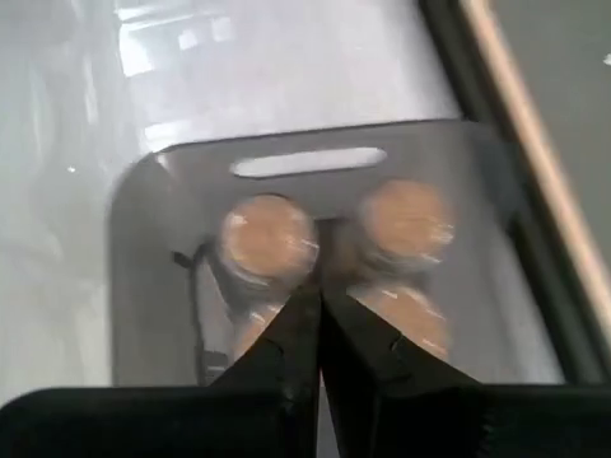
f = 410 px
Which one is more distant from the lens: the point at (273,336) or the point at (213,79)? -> point at (213,79)
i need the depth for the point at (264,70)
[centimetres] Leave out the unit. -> 23.7
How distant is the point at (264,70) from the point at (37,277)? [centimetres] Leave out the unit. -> 16.5
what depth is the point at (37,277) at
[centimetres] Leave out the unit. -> 20.0
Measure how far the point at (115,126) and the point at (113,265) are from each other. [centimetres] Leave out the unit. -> 7.8
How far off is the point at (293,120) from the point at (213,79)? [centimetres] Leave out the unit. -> 5.3
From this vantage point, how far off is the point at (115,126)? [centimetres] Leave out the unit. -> 22.3
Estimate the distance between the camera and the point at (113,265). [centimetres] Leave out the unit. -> 20.4
